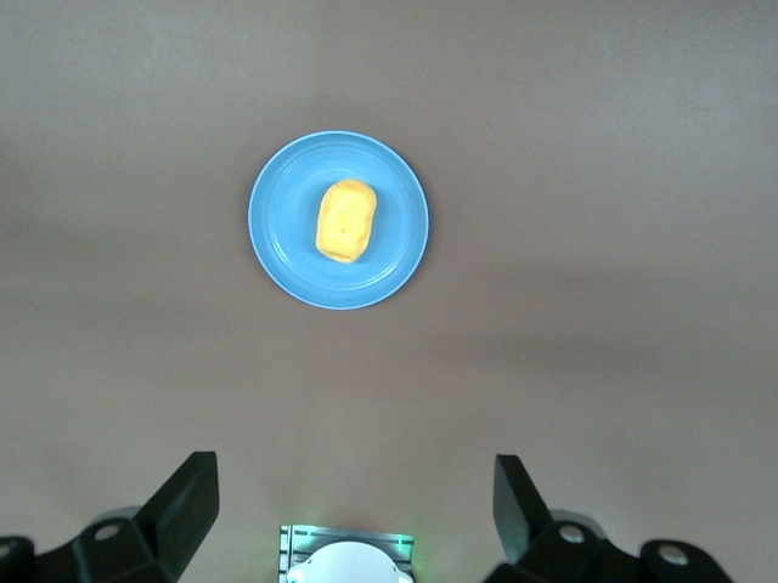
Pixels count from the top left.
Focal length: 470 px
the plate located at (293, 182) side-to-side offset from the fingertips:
10 cm left
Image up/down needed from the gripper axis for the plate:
up
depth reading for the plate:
52 cm
